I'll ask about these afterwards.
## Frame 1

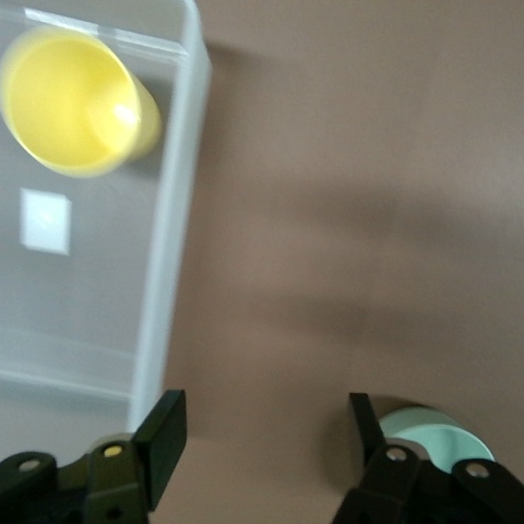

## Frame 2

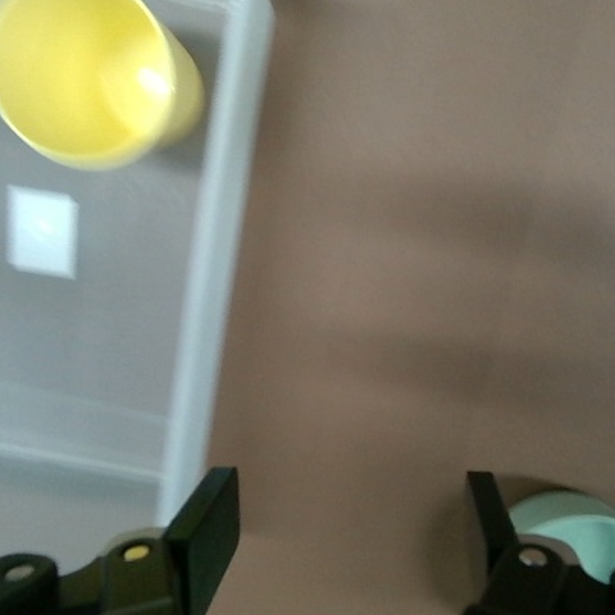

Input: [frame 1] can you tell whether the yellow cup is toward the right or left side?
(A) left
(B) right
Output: A
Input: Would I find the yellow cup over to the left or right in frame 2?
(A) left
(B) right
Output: A
